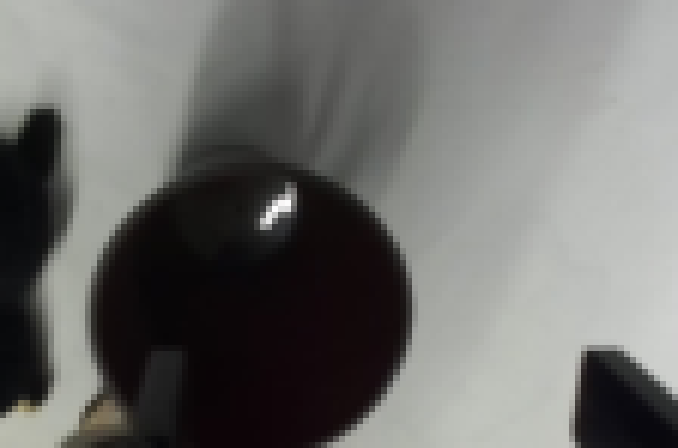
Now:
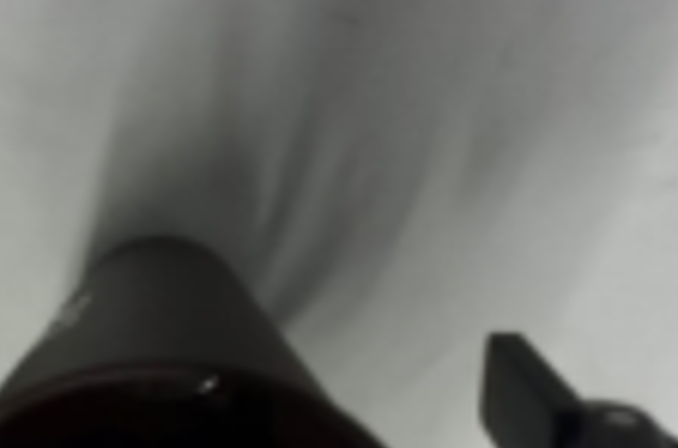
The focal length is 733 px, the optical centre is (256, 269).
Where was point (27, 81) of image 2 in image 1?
[139, 32]
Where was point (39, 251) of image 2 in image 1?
[146, 156]
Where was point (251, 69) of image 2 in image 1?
[298, 20]
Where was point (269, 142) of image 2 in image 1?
[311, 74]
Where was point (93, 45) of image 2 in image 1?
[186, 5]
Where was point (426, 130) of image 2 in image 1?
[427, 63]
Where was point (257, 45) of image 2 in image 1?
[302, 2]
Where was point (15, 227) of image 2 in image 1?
[129, 138]
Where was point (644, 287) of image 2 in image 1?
[598, 183]
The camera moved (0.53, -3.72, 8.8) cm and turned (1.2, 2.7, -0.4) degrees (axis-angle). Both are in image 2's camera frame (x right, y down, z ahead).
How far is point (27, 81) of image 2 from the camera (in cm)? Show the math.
In image 1: (139, 32)
Lens distortion: small
Without the rotation = (139, 32) rotated by (-1.2, -2.7, 0.4) degrees = (106, 46)
Parallax in x = 106 - 27 = 79 px
Pixels from centre = 106 - 256 = -150 px
Depth = (focal length * move right - pixels from centre * move ahead) / parallax = (733 * 0.53 - (-150) * 8.8) / 79 = (388.49 - (-1320)) / 79 = 1708.49 / 79 = 21.6 cm
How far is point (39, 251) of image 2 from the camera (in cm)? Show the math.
In image 1: (146, 156)
Lens distortion: small
Without the rotation = (146, 156) rotated by (-1.2, -2.7, 0.4) degrees = (112, 170)
Parallax in y = 170 - 251 = -81 px
Pixels from centre = 170 - 269 = -99 px
Depth = (focal length * move down - pixels from centre * move ahead) / parallax = (733 * (-3.72) - (-99) * 8.8) / (-81) = (-2726.76 - (-871.2)) / (-81) = -1855.56 / (-81) = 22.9 cm
